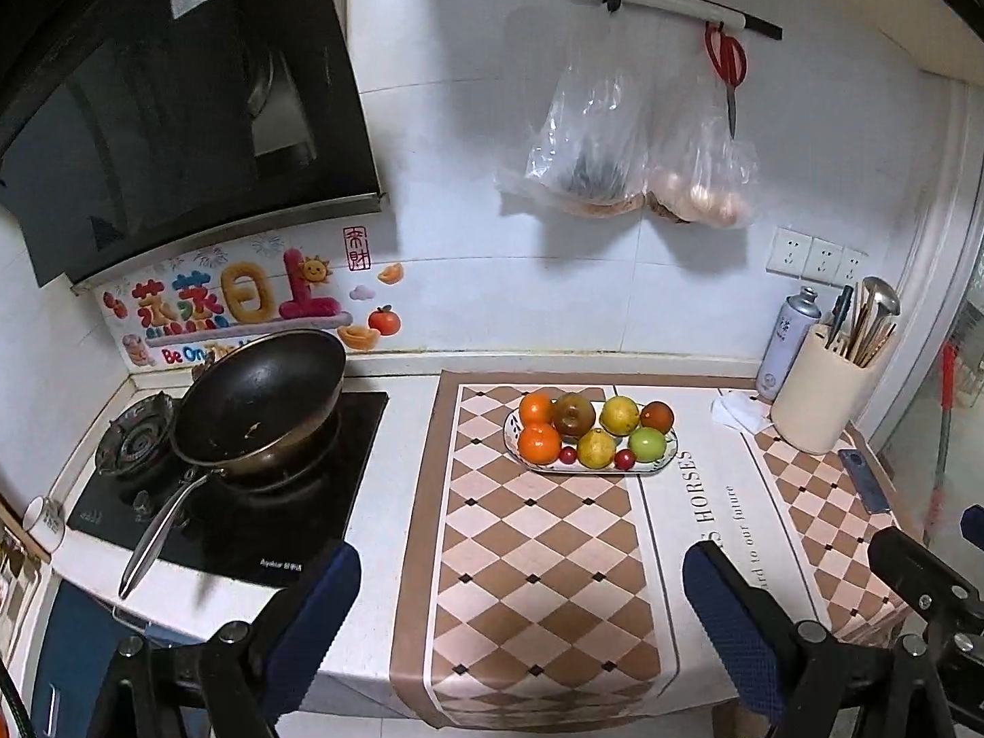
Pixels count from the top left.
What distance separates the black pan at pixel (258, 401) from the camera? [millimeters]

616 mm

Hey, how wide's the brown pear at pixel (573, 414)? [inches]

2.5 in

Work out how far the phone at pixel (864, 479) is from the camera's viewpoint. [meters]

0.586 m

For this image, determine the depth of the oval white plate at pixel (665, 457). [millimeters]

613 mm

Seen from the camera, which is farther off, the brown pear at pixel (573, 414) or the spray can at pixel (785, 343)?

The spray can

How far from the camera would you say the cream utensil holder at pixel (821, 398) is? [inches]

22.7 in

